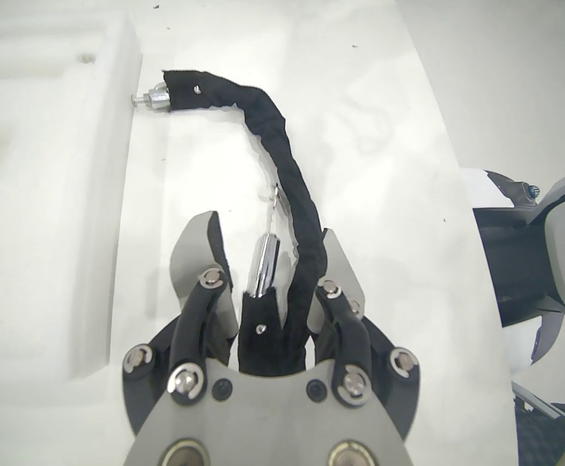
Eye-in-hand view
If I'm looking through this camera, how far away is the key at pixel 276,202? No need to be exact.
Approx. 21 cm.

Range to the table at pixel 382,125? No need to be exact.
Approx. 26 cm.

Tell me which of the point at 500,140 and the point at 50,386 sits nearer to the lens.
The point at 50,386.

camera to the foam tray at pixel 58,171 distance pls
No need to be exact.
Approx. 14 cm.

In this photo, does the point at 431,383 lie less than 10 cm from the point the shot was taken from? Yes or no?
No.

